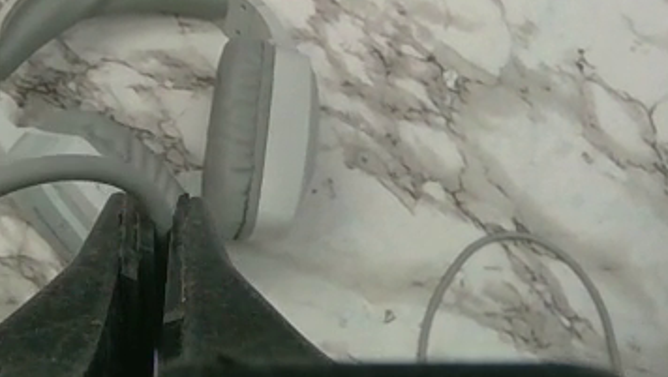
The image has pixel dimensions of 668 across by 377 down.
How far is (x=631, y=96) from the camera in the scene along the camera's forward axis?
1.721 ft

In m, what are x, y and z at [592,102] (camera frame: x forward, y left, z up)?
(0.522, -0.153, 0.054)

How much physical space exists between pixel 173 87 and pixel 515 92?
0.687ft

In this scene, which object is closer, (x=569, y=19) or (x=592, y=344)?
(x=592, y=344)

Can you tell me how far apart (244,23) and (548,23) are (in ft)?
0.634

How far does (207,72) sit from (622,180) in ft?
0.829

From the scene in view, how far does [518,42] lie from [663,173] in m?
0.112

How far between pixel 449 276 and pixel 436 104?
106 mm

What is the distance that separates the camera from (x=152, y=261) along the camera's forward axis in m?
0.108

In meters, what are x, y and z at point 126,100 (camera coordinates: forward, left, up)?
(0.491, 0.129, 0.054)

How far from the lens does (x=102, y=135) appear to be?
40.5cm

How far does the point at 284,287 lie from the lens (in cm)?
46.8

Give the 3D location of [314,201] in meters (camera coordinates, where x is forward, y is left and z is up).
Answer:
(0.485, 0.013, -0.007)

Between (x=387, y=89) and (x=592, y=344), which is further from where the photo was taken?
(x=387, y=89)

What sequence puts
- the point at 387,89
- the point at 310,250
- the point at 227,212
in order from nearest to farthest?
the point at 227,212 < the point at 310,250 < the point at 387,89

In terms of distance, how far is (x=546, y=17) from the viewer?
1.760 ft

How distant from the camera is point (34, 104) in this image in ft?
1.589

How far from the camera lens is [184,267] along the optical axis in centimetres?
10.4

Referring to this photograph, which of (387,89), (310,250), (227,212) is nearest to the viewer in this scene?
(227,212)

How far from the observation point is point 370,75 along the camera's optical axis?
0.513m

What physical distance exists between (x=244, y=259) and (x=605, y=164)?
21.9 centimetres

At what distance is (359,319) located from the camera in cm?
46.7

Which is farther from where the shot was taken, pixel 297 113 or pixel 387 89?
pixel 387 89
